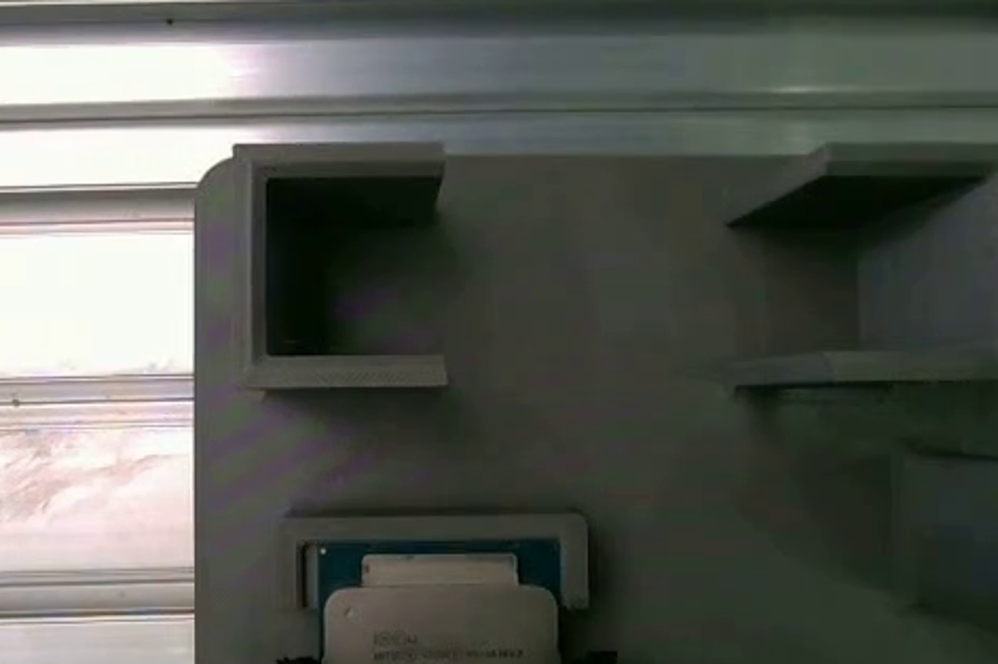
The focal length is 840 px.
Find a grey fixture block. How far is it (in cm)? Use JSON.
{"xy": [912, 231], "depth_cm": 15.3}
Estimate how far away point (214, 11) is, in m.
0.178
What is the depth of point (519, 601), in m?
0.151
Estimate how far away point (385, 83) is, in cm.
17.8
